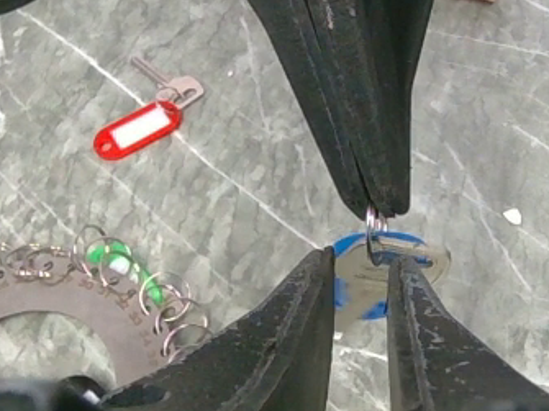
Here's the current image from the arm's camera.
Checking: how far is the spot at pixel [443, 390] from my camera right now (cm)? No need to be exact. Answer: 8 cm
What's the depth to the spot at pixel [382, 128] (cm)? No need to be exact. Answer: 13 cm
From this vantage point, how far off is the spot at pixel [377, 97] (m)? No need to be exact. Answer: 0.13 m
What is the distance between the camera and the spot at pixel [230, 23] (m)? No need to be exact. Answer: 0.44 m
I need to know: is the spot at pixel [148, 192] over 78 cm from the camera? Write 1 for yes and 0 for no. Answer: 0
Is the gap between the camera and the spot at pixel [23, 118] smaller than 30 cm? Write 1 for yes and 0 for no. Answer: 0
